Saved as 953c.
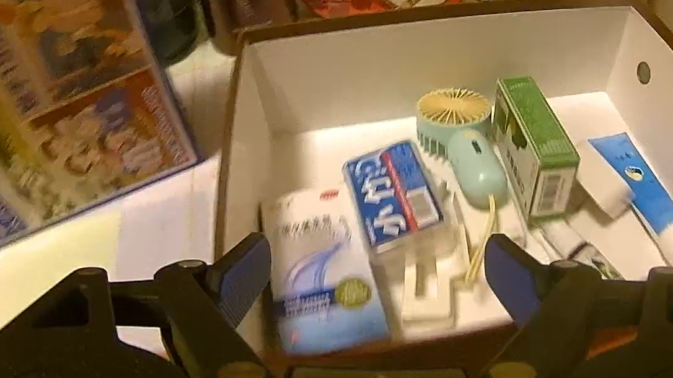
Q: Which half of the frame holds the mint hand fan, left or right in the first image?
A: Right
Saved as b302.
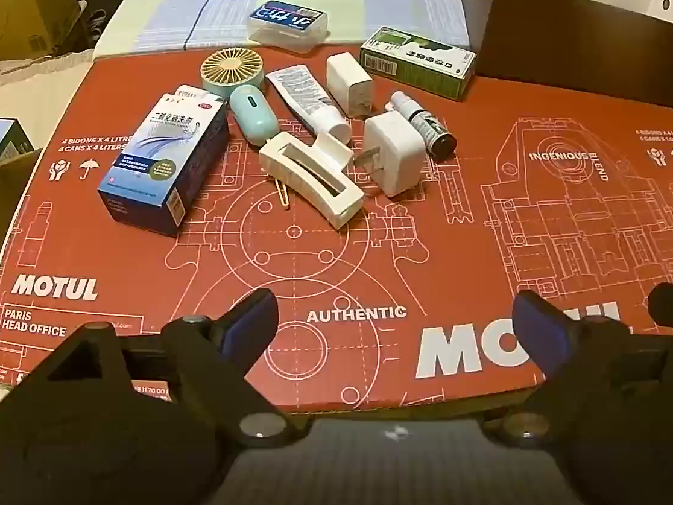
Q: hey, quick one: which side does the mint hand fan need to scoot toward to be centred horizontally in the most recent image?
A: Right
